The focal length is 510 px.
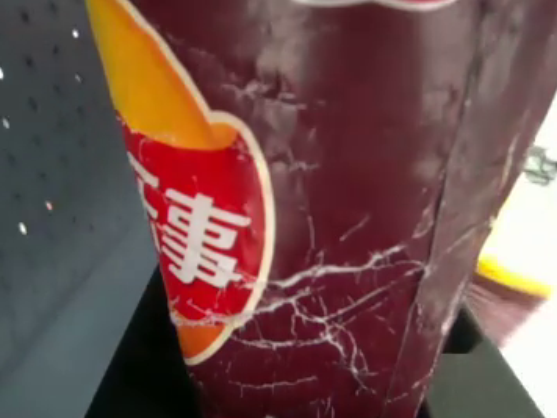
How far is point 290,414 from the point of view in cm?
7.0

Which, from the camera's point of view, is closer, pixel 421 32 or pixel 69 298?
pixel 421 32

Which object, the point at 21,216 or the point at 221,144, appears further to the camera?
the point at 21,216

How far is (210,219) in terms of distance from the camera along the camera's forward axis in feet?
0.18

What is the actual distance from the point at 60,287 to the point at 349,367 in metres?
0.38

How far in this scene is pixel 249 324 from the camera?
0.206 ft

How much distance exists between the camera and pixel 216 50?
1.87 inches

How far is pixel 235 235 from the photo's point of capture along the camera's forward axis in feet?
0.19

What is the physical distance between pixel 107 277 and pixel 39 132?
0.15 m

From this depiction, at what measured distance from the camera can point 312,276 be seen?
0.193 feet

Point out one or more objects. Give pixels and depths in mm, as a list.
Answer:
- can (341,169): 52 mm

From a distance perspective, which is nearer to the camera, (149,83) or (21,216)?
(149,83)

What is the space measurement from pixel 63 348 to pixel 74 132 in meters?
0.16

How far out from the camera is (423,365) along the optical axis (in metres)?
0.07

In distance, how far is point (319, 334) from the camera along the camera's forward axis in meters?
0.06

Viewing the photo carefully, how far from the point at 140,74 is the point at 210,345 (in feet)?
0.11

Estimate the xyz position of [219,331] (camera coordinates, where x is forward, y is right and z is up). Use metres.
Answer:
(0.064, -0.007, -0.015)

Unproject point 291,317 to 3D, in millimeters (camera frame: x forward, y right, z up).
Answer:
(62, 2, -13)
